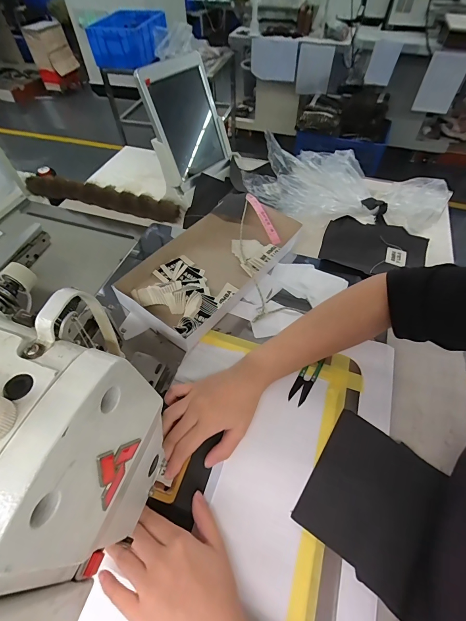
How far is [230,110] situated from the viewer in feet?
7.62

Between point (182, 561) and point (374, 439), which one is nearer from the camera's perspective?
point (182, 561)

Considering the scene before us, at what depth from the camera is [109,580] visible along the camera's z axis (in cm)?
27.6

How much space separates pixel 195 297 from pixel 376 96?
2.54m

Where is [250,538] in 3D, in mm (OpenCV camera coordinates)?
(18, 234, 317)

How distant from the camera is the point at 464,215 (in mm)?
2106

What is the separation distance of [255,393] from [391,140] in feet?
8.92

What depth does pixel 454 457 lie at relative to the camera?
37.3 centimetres

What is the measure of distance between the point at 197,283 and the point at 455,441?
40.9 centimetres

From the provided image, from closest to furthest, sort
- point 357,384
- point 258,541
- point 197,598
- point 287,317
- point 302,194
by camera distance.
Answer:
1. point 197,598
2. point 258,541
3. point 357,384
4. point 287,317
5. point 302,194

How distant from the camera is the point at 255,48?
5.526 feet

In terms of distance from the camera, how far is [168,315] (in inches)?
18.85

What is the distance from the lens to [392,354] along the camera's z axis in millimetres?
444

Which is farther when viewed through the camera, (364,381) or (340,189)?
(340,189)

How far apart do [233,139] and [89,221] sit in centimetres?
216.2

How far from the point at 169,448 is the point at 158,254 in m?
0.32

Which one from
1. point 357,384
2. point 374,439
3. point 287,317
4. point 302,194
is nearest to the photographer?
point 374,439

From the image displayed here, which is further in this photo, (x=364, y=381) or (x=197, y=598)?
(x=364, y=381)

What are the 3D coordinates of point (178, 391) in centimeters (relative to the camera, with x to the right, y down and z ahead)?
(-6.6, 9.8, 37.3)

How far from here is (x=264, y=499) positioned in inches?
13.24

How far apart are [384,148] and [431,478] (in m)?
2.42

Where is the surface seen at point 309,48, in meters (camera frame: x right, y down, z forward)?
(0.464, -1.595, 1.881)

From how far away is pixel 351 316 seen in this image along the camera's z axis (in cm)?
36.5
